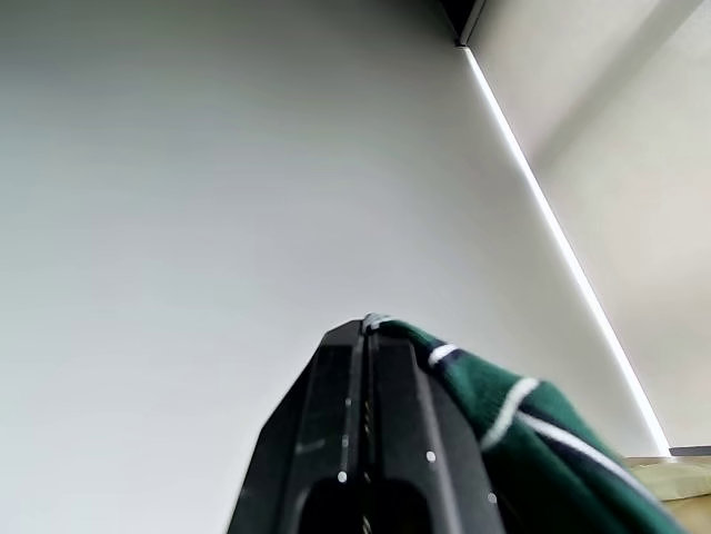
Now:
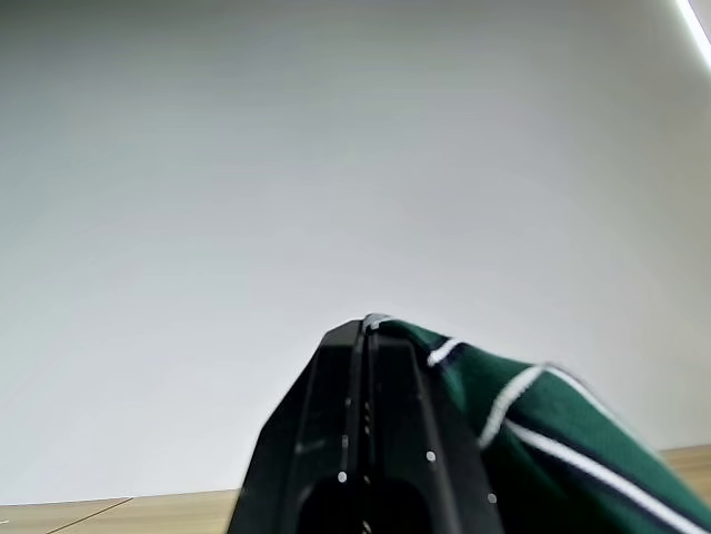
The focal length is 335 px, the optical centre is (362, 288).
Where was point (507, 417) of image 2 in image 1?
on the gripper
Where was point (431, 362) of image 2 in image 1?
on the gripper
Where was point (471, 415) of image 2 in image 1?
on the gripper
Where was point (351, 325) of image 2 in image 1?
on the gripper
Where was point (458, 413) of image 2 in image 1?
on the gripper
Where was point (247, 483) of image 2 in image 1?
on the gripper
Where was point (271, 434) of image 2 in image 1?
on the gripper
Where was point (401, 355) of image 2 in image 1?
on the gripper
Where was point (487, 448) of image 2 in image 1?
on the gripper
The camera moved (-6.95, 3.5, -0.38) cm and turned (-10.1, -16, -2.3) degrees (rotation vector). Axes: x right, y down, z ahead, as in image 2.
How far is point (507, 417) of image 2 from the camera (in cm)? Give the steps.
Same point in image 1: it moves with the camera, so can't triangulate
Depth ≈ 7.0 cm
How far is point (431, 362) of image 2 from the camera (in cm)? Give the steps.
Same point in image 1: it moves with the camera, so can't triangulate
Depth ≈ 6.8 cm
